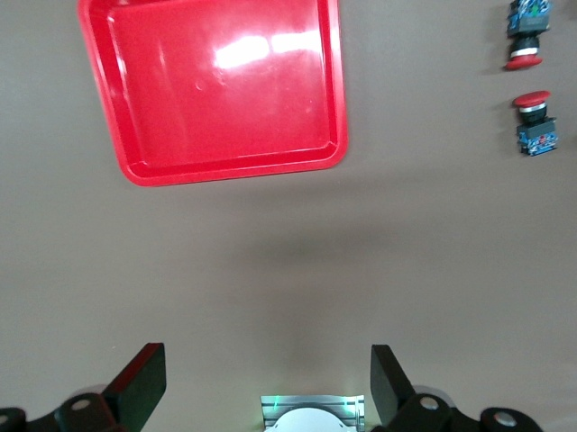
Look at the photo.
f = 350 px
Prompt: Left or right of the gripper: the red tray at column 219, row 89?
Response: My answer: left.

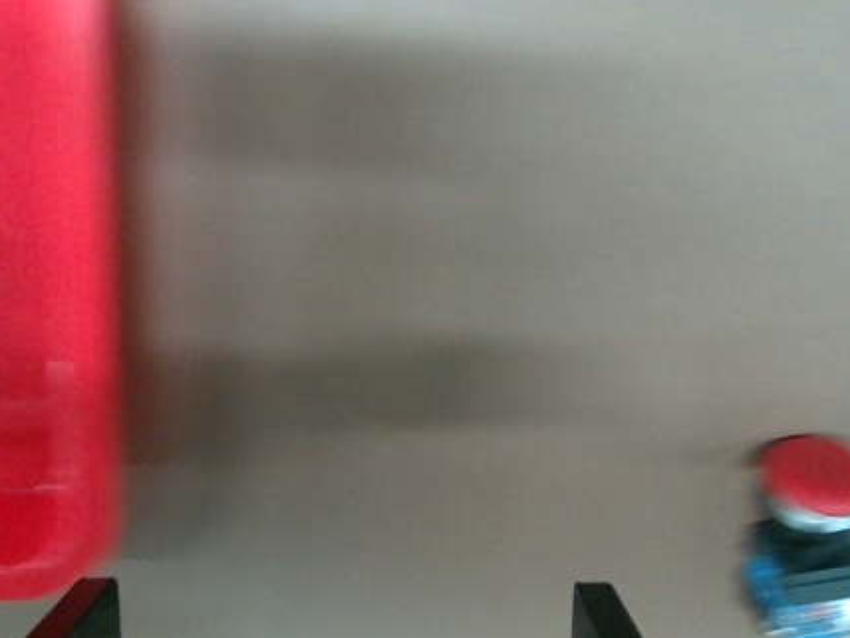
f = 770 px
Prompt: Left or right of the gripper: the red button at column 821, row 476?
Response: My answer: right.

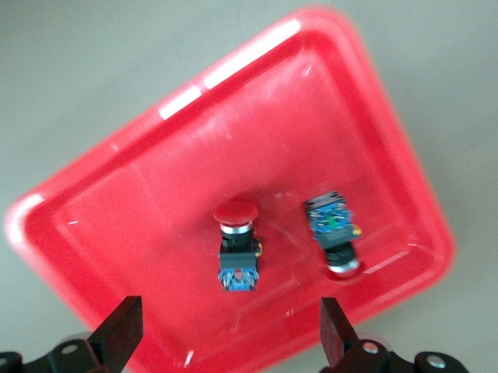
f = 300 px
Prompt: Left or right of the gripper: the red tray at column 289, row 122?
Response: My answer: right.

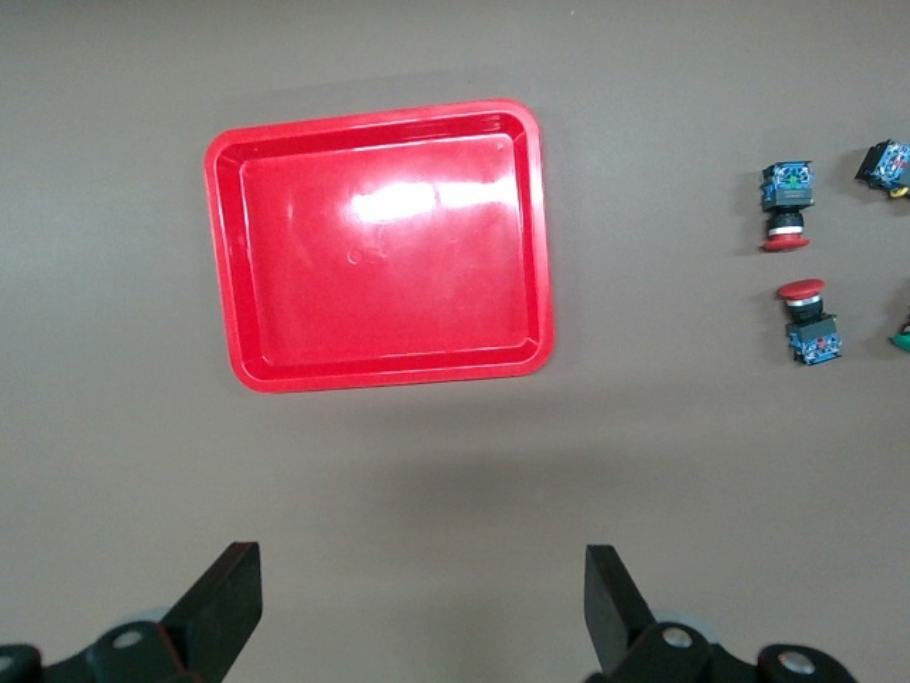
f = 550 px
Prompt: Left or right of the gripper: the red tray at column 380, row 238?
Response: My answer: left.

